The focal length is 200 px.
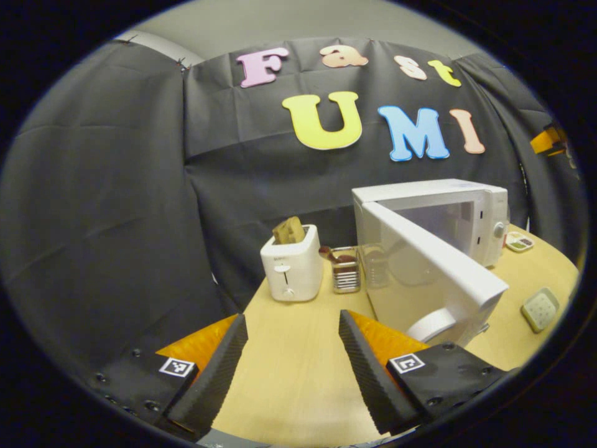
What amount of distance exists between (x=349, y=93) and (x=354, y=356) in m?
1.055

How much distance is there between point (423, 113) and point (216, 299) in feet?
4.951

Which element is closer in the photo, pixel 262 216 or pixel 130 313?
pixel 130 313

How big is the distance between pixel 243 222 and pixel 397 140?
0.839 m

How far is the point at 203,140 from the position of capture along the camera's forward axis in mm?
764

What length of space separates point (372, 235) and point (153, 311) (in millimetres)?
802

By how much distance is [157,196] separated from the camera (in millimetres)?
624

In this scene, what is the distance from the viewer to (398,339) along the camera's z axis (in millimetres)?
88

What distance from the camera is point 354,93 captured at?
2.427ft

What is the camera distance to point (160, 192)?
25.07 inches

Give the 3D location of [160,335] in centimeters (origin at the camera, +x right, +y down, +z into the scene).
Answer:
(-55.1, 50.9, 53.2)

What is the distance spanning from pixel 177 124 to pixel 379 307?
1.092 metres

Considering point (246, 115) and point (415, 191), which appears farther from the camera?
point (246, 115)

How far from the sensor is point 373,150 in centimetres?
79.3

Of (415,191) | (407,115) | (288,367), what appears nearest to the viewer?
(288,367)

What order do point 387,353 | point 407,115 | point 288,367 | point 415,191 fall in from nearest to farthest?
point 387,353 < point 288,367 < point 415,191 < point 407,115

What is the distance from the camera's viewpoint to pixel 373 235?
380mm

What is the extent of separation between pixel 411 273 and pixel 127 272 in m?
0.785

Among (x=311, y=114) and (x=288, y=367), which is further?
(x=311, y=114)

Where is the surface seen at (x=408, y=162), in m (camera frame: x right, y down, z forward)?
(0.521, -0.326, 0.790)

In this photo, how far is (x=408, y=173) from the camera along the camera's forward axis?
2.634 feet

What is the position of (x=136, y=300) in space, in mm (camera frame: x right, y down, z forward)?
(-581, 314, 485)

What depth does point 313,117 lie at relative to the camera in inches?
30.37
